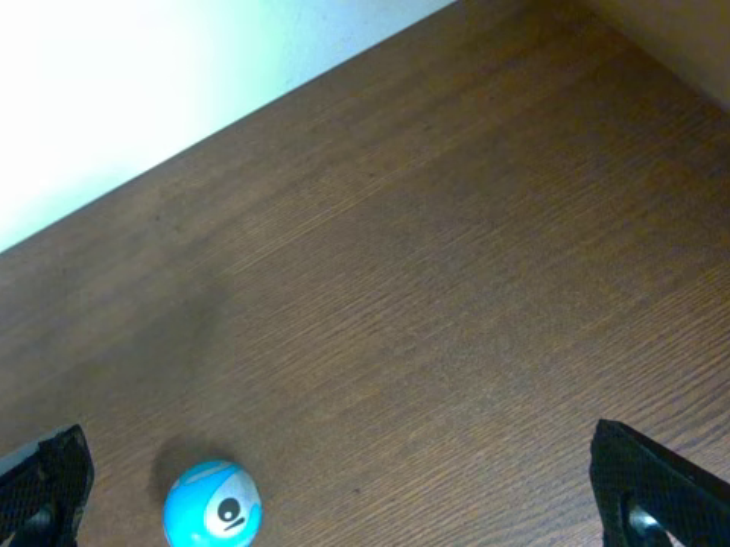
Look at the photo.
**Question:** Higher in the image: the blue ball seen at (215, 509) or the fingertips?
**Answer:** The fingertips.

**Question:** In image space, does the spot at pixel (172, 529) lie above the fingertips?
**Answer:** No.

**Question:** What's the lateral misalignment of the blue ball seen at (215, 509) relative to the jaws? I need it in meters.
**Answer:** 0.065 m left.

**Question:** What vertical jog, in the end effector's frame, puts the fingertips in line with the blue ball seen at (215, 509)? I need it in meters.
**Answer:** 0.170 m down.

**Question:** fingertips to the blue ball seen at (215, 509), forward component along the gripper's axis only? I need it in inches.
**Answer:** 5.0 in.

